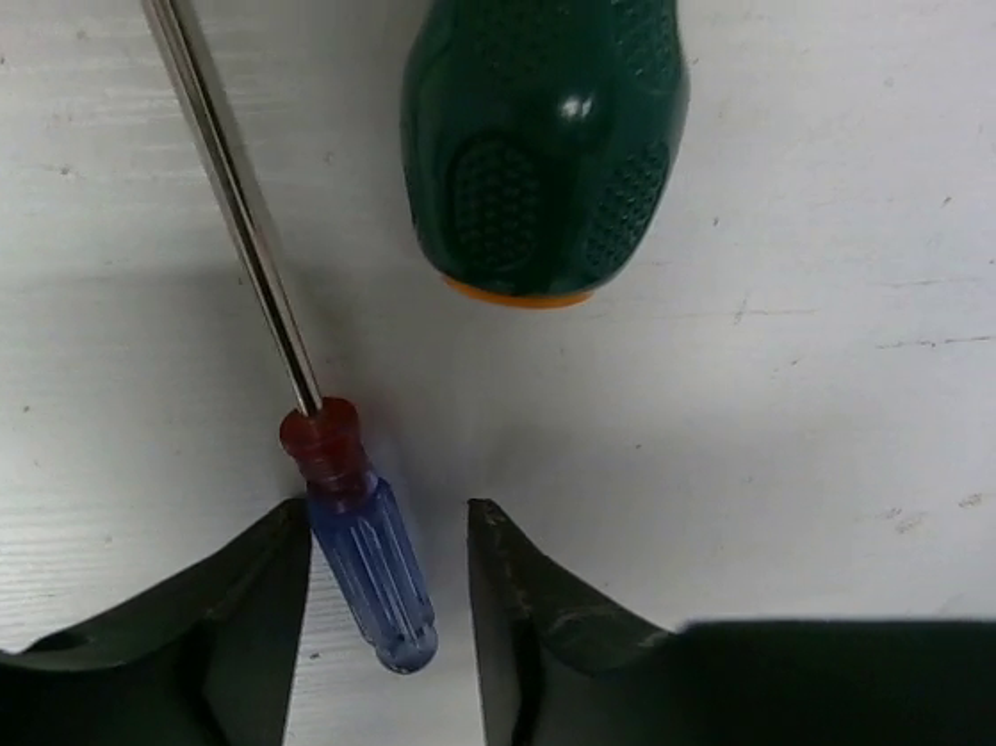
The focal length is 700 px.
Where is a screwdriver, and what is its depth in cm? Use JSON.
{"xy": [546, 105], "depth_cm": 7.4}
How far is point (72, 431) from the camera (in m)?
0.130
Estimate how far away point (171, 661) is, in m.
0.067
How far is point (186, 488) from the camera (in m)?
0.142
